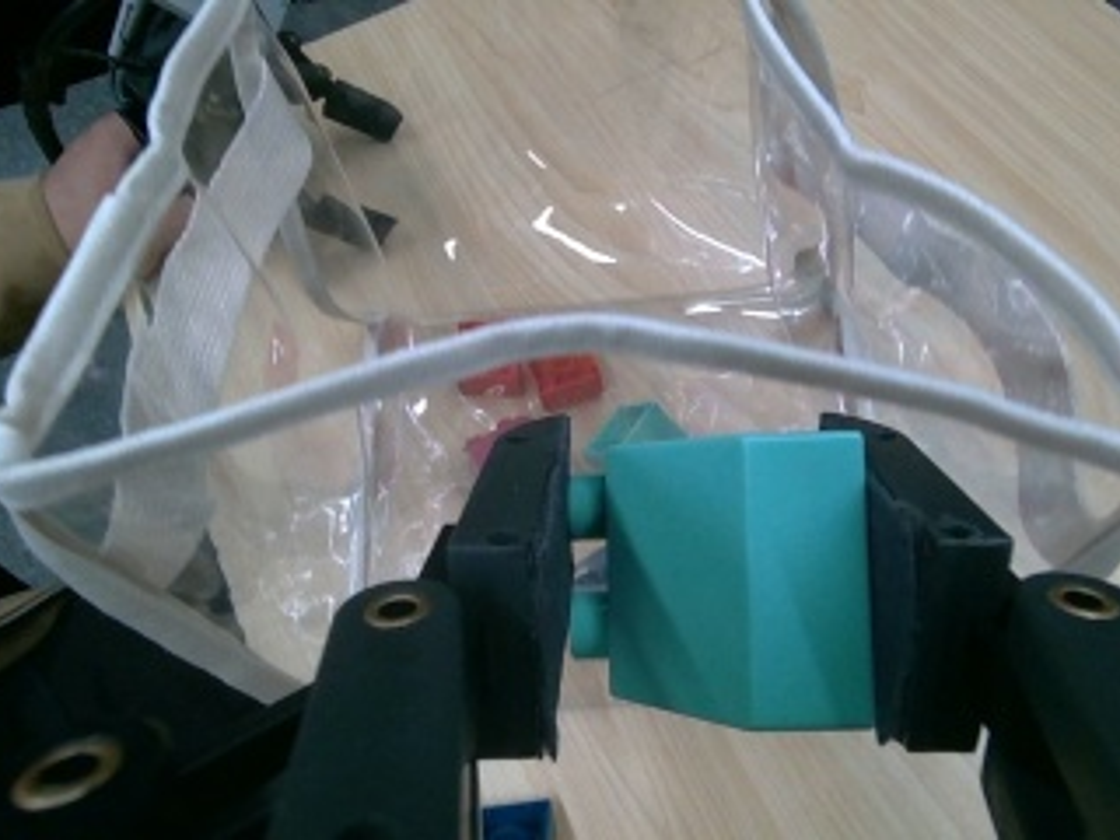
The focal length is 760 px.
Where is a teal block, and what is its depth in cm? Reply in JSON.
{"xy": [740, 579], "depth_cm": 8.5}
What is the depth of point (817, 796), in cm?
29.1
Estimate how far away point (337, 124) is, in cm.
46.8
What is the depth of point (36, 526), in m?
0.145
